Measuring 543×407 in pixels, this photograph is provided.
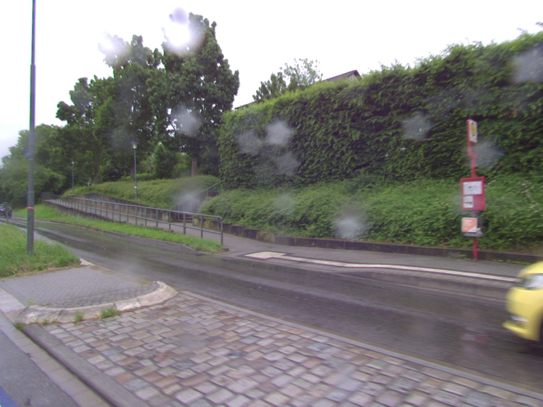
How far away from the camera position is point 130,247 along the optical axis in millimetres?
17115

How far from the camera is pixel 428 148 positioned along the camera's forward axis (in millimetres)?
12114

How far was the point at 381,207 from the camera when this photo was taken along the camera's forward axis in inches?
440

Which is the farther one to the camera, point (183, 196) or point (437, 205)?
point (183, 196)

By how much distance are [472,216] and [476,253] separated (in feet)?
2.84

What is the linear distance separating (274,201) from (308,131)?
332 centimetres

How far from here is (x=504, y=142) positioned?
409 inches

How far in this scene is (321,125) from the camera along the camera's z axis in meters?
15.0

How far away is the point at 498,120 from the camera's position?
412 inches

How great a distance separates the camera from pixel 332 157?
14.9 meters

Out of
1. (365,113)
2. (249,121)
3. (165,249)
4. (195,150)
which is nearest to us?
(365,113)

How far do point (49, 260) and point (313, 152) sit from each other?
10097 mm

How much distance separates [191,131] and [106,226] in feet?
24.1

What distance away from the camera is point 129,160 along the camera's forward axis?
104 feet

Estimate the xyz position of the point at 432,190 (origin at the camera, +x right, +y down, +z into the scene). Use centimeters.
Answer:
(492, -39, 1136)

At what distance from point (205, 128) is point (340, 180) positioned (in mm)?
12810

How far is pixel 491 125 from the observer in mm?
10486

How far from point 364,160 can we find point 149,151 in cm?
2364

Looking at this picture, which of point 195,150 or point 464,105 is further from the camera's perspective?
point 195,150

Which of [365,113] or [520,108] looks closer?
[520,108]

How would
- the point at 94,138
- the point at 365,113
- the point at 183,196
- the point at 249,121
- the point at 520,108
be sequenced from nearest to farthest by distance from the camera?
the point at 520,108 < the point at 365,113 < the point at 249,121 < the point at 183,196 < the point at 94,138

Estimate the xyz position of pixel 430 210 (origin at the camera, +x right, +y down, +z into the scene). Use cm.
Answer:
(431, 17, 1009)

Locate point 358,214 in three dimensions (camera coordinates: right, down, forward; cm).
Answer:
(268, 32, 1158)
